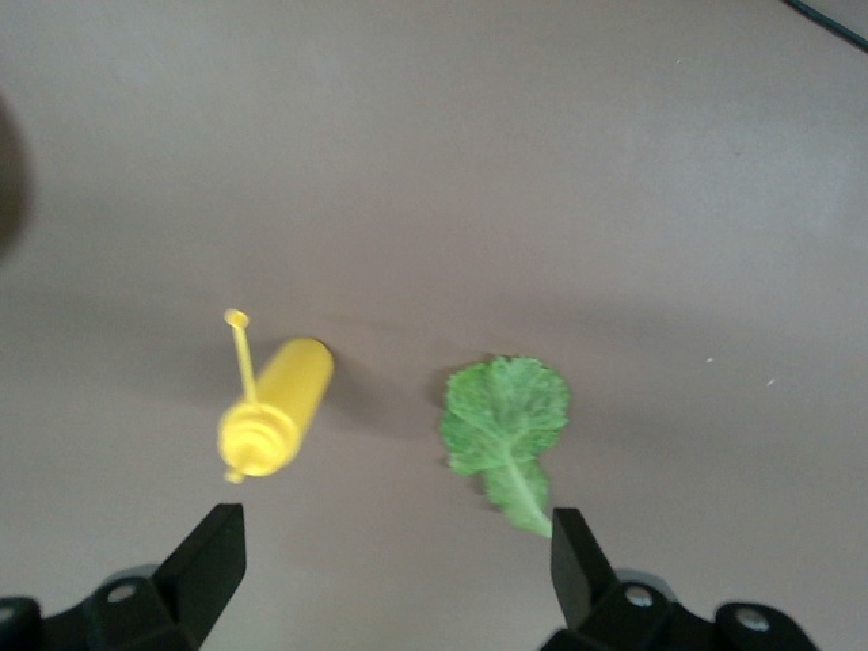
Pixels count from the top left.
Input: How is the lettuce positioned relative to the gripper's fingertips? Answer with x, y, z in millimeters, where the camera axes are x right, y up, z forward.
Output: (72, -6, 292)
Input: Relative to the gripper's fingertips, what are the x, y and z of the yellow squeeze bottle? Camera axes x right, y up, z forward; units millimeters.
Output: (-94, 0, 151)
